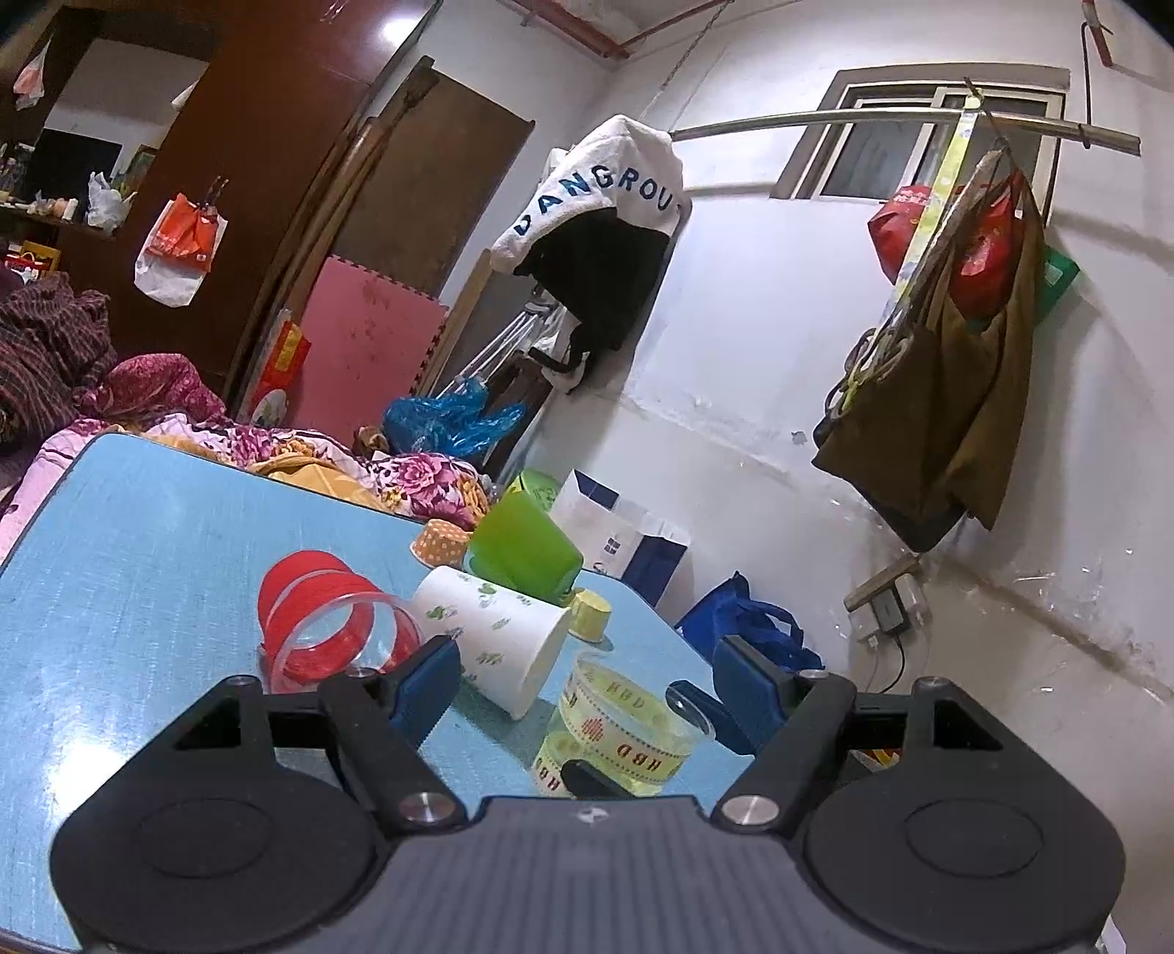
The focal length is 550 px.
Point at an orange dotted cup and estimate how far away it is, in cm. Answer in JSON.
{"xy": [439, 545], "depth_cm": 41.9}
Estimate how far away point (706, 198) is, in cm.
138.6
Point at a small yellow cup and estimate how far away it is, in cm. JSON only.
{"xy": [591, 613], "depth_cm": 44.4}
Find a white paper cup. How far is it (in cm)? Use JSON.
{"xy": [491, 635], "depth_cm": 28.6}
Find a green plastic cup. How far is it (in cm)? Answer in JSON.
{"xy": [525, 547], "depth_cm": 45.0}
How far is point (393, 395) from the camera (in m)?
2.62
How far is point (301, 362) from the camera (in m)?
2.16
